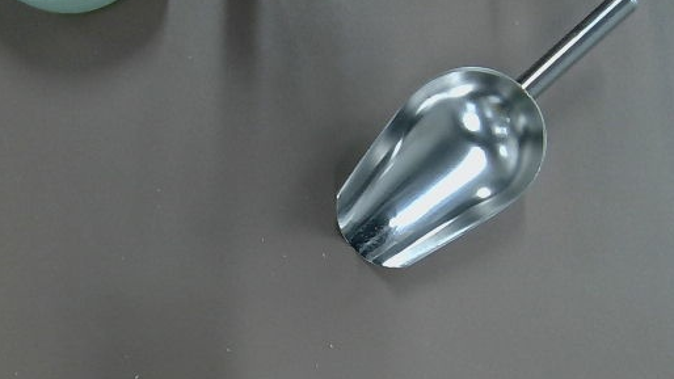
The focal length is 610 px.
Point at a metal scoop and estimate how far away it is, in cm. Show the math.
Pixel: (454, 158)
Edges: (446, 73), (539, 167)
Size in the image = √((539 - 446)² + (167 - 73)²) = 132 px
Actual size ≈ 8.6 cm
Distance = focal length · actual size / size in the image = 610 · 8.6 / 132 = 39.7 cm
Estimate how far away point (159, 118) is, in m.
0.438
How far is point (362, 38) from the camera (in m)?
0.444
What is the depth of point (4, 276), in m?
0.423
